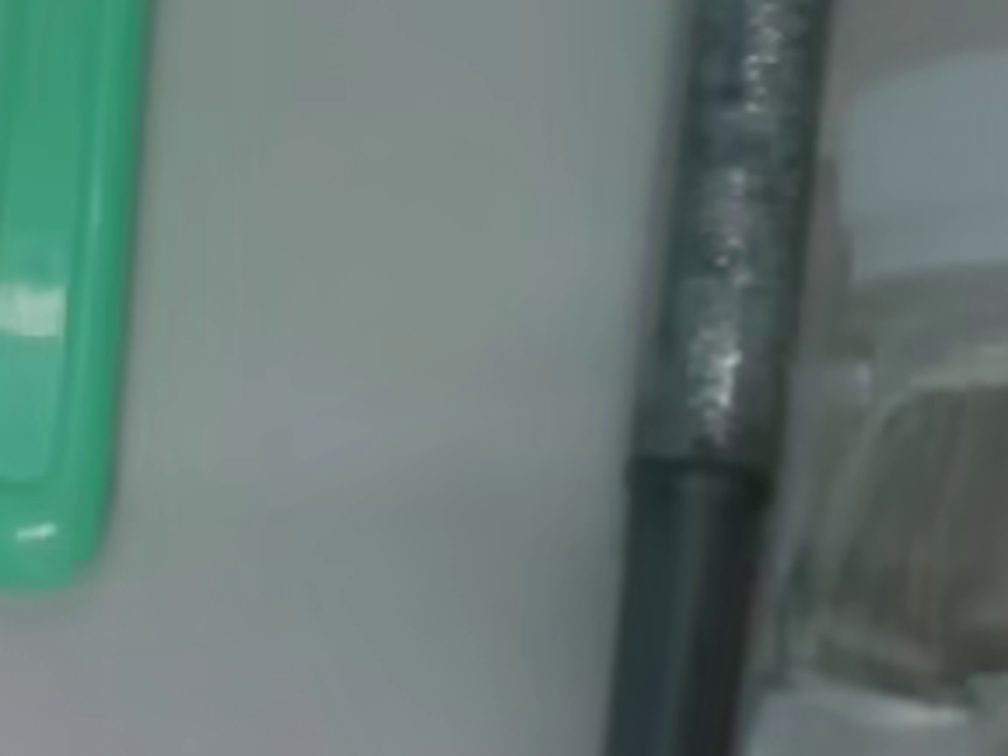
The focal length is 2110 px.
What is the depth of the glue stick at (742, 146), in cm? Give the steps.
True size ≈ 1.4 cm
Edges: (672, 138), (818, 156)
Size in the image = √((818 − 672)² + (156 − 138)²) = 147 px
Distance = focal length × true size ÷ size in the image = 2110 × 1.4 ÷ 147 = 20.1 cm
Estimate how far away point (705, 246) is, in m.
0.201
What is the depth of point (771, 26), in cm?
20.3
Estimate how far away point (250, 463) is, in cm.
20.1
